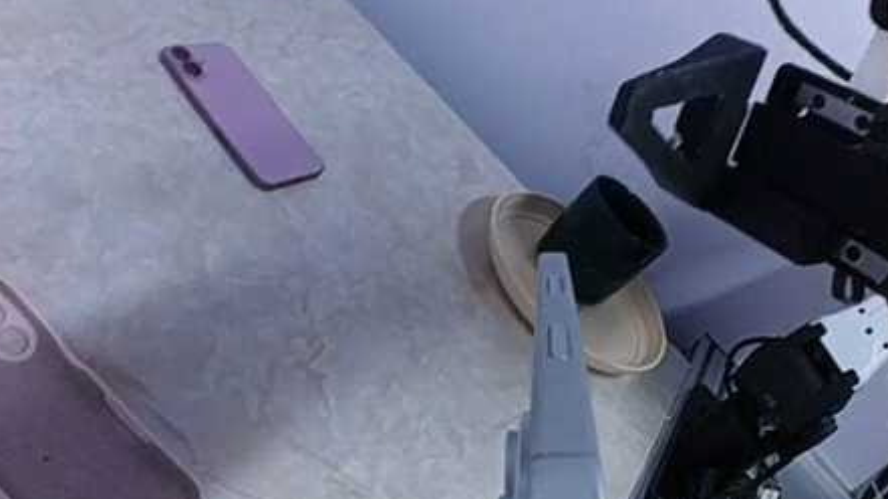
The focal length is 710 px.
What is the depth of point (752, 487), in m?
0.608
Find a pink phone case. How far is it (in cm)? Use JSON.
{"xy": [31, 421], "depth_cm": 24.2}
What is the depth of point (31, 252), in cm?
29.2
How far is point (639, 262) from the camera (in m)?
0.607
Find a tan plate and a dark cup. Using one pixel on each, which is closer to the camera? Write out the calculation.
Tan plate: at (621, 328), depth ≈ 64.7 cm
Dark cup: at (609, 230), depth ≈ 58.8 cm
Compare the depths: 58.8 < 64.7
Answer: dark cup
